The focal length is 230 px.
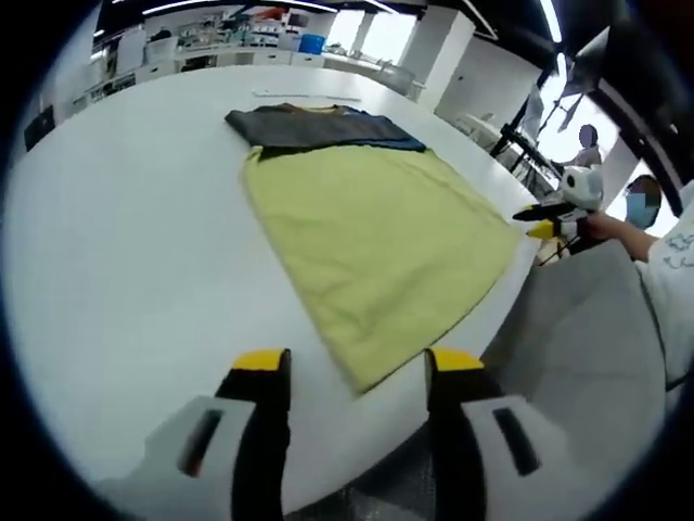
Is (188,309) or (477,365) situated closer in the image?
(477,365)

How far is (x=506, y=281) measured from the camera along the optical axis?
0.23 metres

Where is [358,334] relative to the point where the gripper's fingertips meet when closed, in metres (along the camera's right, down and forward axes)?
(0.004, 0.000, 0.015)

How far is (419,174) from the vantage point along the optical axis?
31.4 cm

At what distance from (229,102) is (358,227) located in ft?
1.30

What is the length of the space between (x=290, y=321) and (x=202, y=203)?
13.3 centimetres

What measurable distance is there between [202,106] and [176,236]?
0.35 metres

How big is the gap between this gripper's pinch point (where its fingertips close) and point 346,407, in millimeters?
39

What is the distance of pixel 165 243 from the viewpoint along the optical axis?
0.13 meters

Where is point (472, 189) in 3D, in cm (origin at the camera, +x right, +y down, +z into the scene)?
(20.9, -11.8, 36.0)

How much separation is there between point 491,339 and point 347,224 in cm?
17.0

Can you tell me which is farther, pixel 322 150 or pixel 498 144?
pixel 498 144

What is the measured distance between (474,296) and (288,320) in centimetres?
16.8

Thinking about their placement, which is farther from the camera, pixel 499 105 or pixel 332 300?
pixel 499 105

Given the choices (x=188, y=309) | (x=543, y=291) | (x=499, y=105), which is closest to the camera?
(x=188, y=309)

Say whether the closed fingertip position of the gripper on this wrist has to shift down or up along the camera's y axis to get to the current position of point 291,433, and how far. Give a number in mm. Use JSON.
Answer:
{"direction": "down", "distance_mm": 42}

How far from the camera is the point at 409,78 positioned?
2147 mm

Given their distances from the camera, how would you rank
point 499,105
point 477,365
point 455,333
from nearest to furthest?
point 477,365, point 455,333, point 499,105

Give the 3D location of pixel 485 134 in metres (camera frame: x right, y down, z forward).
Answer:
(1.265, -1.182, 1.743)

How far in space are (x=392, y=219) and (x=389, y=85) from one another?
9.626 ft

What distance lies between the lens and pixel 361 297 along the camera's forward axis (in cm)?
15.8

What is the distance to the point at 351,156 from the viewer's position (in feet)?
0.92

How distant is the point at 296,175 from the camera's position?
22.1 cm

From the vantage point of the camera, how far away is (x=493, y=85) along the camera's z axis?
9.860 feet

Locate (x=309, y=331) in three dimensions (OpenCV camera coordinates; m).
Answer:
(-0.028, 0.046, 0.132)

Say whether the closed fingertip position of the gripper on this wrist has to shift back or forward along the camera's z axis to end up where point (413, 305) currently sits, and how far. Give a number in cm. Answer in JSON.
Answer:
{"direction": "forward", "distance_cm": 4.4}

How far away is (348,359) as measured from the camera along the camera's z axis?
127 mm
